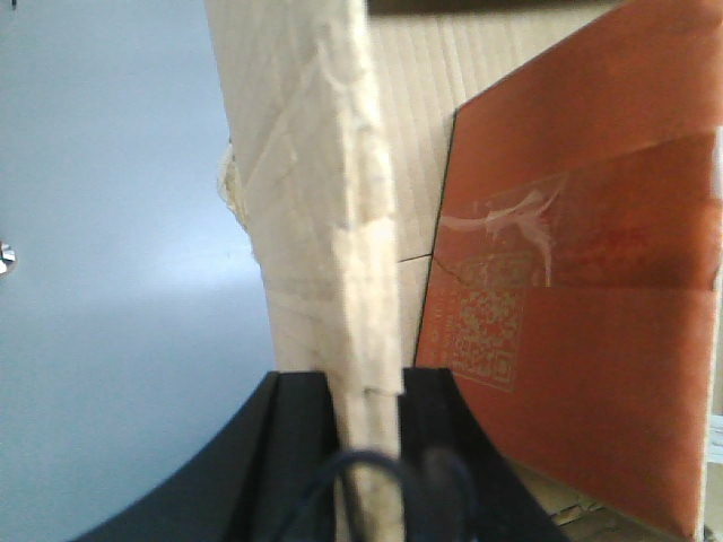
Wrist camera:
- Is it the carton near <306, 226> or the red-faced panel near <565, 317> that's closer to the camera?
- the carton
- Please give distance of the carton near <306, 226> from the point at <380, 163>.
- 3 cm
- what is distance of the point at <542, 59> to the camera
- 22 cm
